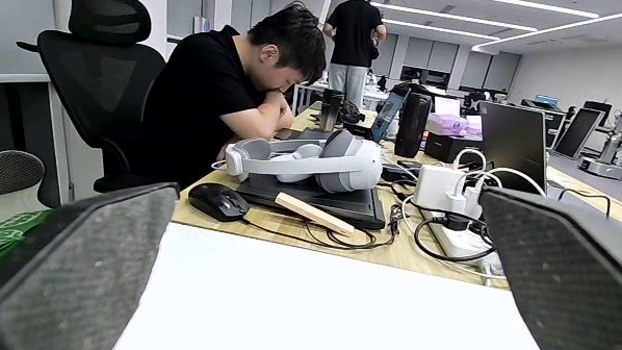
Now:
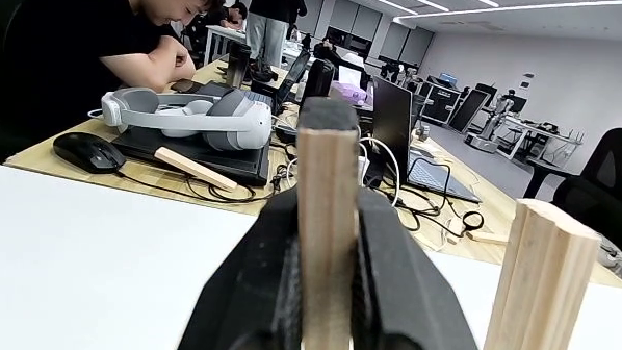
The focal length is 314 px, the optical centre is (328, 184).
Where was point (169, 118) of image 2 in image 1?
[284, 163]
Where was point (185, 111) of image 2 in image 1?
[295, 156]
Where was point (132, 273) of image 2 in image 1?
[272, 332]
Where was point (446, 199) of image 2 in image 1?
hidden
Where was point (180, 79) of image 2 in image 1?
[281, 129]
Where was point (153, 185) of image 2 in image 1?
[275, 232]
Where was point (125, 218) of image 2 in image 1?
[256, 267]
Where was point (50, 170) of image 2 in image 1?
[187, 220]
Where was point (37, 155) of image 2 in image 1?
[177, 206]
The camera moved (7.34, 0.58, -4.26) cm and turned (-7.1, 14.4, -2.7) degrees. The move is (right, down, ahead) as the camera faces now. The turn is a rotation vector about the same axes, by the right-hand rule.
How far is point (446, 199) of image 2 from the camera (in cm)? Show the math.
In image 1: hidden, so can't triangulate
Depth ≈ 86.8 cm
